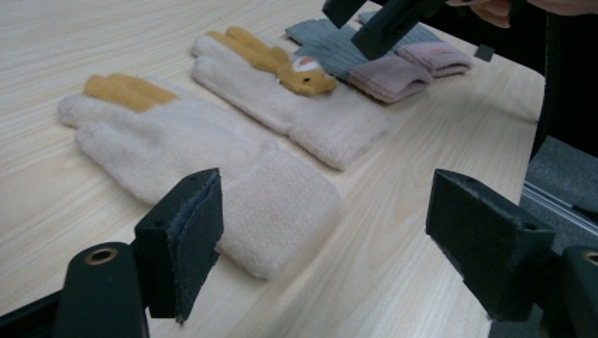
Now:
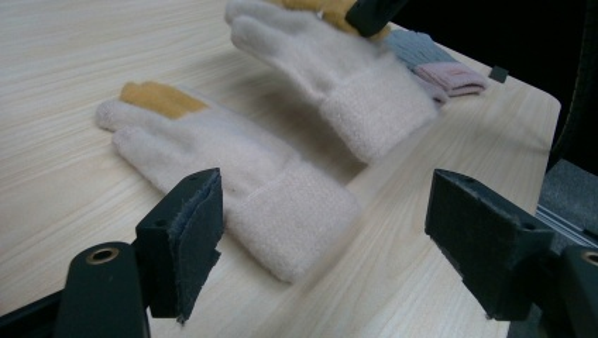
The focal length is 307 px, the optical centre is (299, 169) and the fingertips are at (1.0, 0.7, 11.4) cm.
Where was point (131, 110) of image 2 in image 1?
[96, 105]
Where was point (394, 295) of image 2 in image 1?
[376, 285]
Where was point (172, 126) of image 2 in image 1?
[139, 120]
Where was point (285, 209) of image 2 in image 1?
[259, 202]
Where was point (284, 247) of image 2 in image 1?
[257, 242]
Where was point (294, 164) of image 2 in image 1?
[269, 154]
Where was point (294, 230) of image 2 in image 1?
[268, 224]
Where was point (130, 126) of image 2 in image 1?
[94, 121]
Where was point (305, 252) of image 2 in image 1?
[280, 247]
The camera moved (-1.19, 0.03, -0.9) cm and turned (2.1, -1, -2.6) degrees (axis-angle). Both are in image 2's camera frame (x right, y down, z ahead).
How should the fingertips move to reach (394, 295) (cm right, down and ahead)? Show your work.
In image 1: (376, 285)
Lens distortion: small
Without the rotation = (376, 285) rotated by (-2.1, 1, 2.6) degrees = (377, 302)
Parallax in x = 377 - 394 = -17 px
Pixels from centre = 377 - 299 = 78 px
Depth = (focal length * move right - pixels from centre * move ahead) / parallax = (307 * (-1.19) - 78 * (-0.9)) / (-17) = (-365.33 - (-70.2)) / (-17) = -295.13 / (-17) = 17.4 cm
Right of the camera = (x - centre x) * depth / focal length = (394 - 299) * 17.4 / 307 = 5.4 cm
Down from the camera = (y - centre y) * depth / focal length = (295 - 169) * 17.4 / 307 = 7.1 cm
Offset = (right, down, depth) - fingertips = (5.4, 7.1, 17.4) - (1.0, 0.7, 11.4) = (4.4, 6.4, 6.0) cm
Is that point where the fingertips would close? no
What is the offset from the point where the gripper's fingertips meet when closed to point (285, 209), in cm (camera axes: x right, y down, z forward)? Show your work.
In image 1: (259, 202)
Lens distortion: small
Without the rotation = (259, 202) rotated by (-2.1, 1, 2.6) degrees = (263, 212)
Parallax in x = 263 - 285 = -22 px
Pixels from centre = 263 - 299 = -36 px
Depth = (focal length * move right - pixels from centre * move ahead) / parallax = (307 * (-1.19) - (-36) * (-0.9)) / (-22) = (-365.33 - 32.4) / (-22) = -397.73 / (-22) = 18.1 cm
Right of the camera = (x - centre x) * depth / focal length = (285 - 299) * 18.1 / 307 = -0.8 cm
Down from the camera = (y - centre y) * depth / focal length = (209 - 169) * 18.1 / 307 = 2.4 cm
Offset = (right, down, depth) - fingertips = (-0.8, 2.4, 18.1) - (1.0, 0.7, 11.4) = (-1.8, 1.7, 6.7) cm
Is that point where the fingertips would close? no
